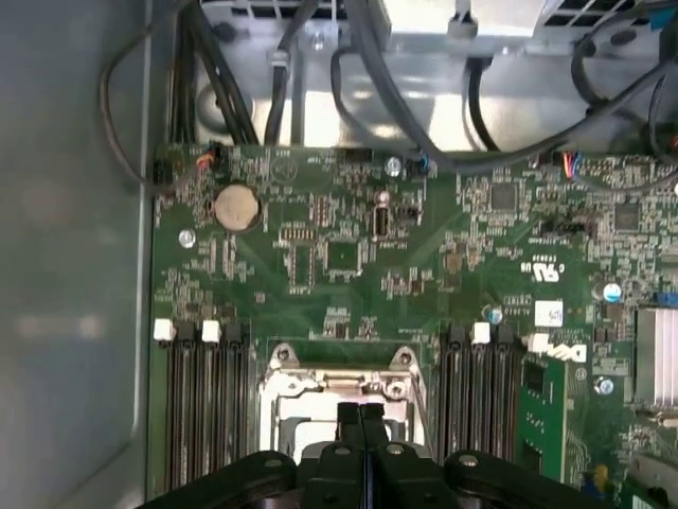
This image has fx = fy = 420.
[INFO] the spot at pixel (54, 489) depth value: 13.4 centimeters
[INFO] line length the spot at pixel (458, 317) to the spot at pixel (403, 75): 12.1 centimeters
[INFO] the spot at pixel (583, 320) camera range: 19.3 centimeters
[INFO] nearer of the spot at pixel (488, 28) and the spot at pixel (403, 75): the spot at pixel (488, 28)
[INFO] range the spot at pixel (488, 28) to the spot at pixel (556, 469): 15.8 centimeters
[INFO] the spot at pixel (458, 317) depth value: 19.3 centimeters
